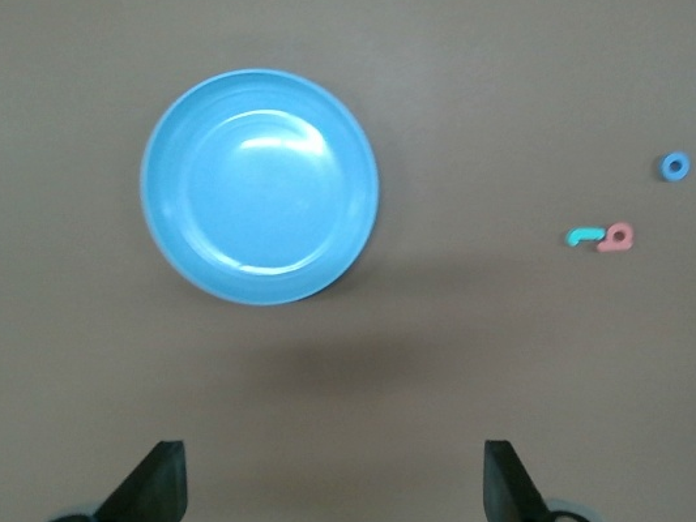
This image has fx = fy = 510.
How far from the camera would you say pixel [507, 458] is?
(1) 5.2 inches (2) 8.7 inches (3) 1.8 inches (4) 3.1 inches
(1)
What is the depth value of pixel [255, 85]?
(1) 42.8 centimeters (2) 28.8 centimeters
(1)
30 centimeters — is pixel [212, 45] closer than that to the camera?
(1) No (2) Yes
(1)
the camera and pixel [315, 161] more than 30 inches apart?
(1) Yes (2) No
(2)
